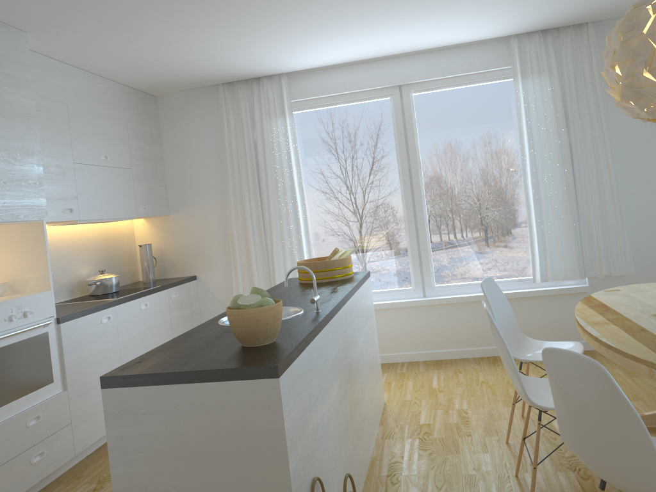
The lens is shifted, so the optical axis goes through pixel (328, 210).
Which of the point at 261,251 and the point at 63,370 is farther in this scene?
the point at 261,251

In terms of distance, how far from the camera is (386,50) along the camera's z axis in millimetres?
4777

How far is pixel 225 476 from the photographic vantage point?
1.76m

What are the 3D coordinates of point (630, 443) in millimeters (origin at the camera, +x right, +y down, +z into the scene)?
(848, 654, 1588)

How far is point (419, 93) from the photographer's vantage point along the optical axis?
5.09 meters

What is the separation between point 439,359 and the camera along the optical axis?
5.00 meters

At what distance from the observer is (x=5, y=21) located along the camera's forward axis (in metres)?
3.26

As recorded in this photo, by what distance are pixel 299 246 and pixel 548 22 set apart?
2798 mm

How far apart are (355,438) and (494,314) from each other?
1.10 meters

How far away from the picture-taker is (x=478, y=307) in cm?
493

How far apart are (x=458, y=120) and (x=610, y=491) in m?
3.23

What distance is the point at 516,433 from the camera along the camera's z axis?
3.28 meters

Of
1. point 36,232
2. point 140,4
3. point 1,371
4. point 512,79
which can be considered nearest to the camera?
point 1,371

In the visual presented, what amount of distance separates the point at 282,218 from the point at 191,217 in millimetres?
941

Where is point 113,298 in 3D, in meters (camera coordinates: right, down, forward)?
(-1.57, 0.65, 4.14)

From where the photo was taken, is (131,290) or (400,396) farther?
(131,290)

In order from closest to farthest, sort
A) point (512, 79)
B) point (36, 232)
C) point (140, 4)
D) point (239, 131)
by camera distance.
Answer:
1. point (140, 4)
2. point (36, 232)
3. point (512, 79)
4. point (239, 131)

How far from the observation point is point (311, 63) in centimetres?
493

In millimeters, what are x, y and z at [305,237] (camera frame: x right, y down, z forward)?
(-202, 254, 5178)

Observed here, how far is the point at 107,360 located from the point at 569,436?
3087 millimetres

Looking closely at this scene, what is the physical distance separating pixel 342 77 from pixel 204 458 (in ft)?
12.9

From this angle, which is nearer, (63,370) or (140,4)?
(140,4)

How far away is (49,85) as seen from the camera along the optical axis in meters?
3.93
